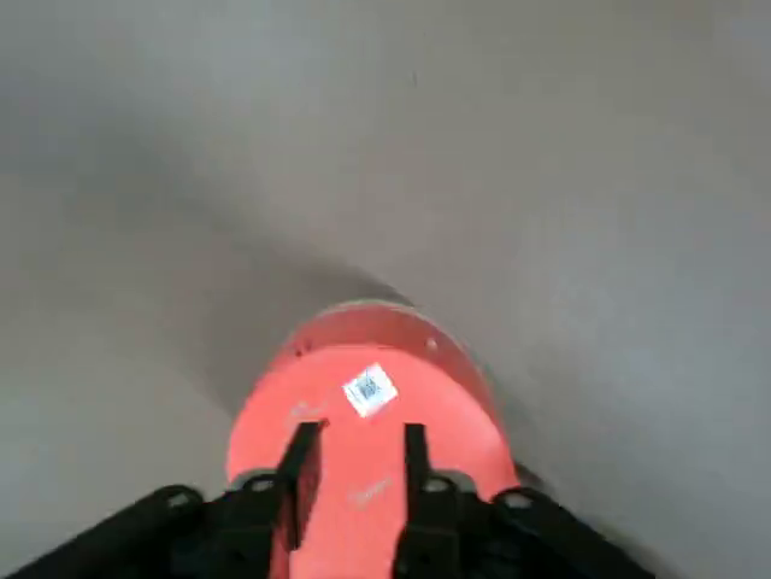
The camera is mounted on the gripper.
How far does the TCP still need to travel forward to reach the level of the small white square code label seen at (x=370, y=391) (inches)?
4.4 inches

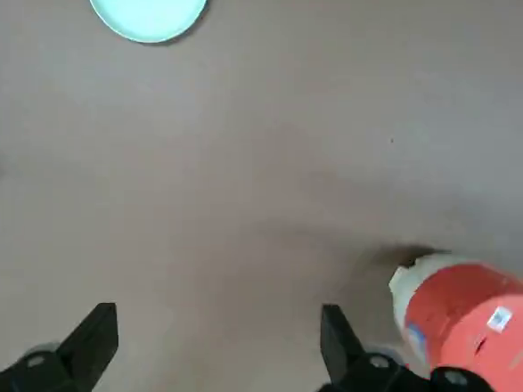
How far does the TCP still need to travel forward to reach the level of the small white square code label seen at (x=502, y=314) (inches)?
10.1 inches

